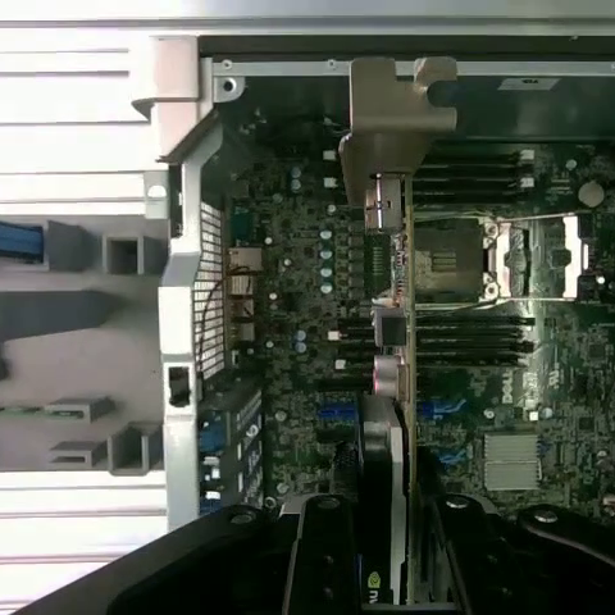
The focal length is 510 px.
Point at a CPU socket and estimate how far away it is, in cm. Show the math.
Location: (467, 255)
Edges: (448, 219), (448, 297)
Size in the image = 297 − 219 = 78 px
Actual size ≈ 6.0 cm
Depth = focal length × actual size / size in the image = 510 × 6.0 / 78 = 39.2 cm
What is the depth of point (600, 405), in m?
0.399
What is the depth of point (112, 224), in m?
0.403
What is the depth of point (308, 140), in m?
0.376
